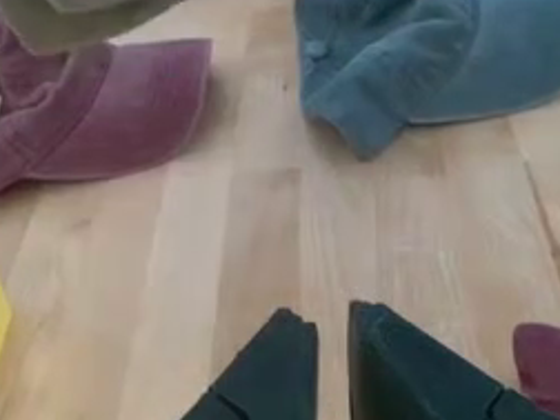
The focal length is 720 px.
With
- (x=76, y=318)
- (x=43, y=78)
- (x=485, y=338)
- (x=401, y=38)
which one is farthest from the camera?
(x=43, y=78)

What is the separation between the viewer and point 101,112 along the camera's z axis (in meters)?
0.500

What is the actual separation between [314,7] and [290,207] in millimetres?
185

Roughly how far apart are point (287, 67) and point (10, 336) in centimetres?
29.0

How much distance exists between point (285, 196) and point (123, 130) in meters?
0.127

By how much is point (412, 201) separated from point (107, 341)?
199mm

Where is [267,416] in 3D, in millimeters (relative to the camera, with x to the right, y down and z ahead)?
(-1, 20, 69)

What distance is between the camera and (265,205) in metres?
0.462

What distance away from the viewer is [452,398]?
0.074 m

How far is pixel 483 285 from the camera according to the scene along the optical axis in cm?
39.1

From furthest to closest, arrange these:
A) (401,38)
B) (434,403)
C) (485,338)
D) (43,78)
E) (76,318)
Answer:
(43,78)
(401,38)
(76,318)
(485,338)
(434,403)

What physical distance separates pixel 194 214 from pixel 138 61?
0.136 metres

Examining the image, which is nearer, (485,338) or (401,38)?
(485,338)

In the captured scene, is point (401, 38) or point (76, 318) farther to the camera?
point (401, 38)

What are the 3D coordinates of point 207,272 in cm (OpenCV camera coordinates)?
(-4.4, 3.7, 43.0)

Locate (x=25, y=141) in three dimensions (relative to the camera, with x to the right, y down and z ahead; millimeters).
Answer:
(-177, -48, 493)

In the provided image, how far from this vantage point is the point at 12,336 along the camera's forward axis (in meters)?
0.419

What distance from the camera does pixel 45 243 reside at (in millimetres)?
471

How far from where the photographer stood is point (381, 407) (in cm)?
8.6

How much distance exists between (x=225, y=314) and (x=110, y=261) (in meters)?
0.091

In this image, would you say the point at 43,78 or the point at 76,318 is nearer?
the point at 76,318

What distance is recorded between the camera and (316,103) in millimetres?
476

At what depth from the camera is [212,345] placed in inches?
15.44
